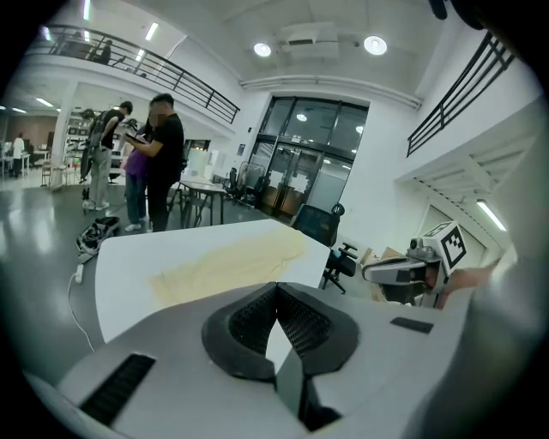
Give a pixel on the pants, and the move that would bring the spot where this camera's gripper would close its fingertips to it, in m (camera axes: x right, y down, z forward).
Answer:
(227,261), offset (-0.187, 0.107, 0.344)

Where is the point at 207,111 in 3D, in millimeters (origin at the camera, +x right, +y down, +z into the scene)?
(-2279, -3592, 3269)

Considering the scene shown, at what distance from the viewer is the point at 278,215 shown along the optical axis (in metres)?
4.386

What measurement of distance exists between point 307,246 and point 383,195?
3287 mm

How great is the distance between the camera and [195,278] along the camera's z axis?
325 millimetres

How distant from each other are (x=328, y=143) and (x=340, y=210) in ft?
9.861

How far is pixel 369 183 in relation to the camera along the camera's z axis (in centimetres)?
291.6

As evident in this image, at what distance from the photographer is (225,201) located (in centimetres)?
433.1

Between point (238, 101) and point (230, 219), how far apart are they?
16.764 ft

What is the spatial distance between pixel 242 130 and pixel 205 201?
4123 mm

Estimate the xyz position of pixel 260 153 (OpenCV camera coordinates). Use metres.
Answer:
(-0.586, -2.494, 4.575)

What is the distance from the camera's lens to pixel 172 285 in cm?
26.9

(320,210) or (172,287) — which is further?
(320,210)

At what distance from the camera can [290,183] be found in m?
4.137

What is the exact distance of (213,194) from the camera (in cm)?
185.7

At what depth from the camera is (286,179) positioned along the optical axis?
4173 millimetres

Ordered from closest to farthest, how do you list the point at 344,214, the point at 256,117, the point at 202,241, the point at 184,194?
1. the point at 202,241
2. the point at 184,194
3. the point at 344,214
4. the point at 256,117

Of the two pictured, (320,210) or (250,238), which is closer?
(250,238)
